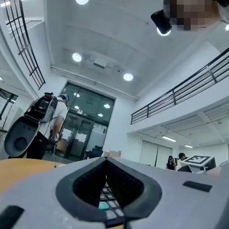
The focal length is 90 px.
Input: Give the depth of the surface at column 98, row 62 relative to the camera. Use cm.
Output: That's 401.3 cm.
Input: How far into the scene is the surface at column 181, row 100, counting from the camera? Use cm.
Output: Around 290.1 cm.
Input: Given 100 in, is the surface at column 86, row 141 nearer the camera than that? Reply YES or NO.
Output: NO
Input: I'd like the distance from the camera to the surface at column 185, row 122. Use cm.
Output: It's about 310.0 cm away.
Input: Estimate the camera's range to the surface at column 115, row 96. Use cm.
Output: Approximately 585.1 cm.
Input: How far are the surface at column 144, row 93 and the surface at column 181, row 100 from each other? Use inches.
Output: Looks like 117.1 in.
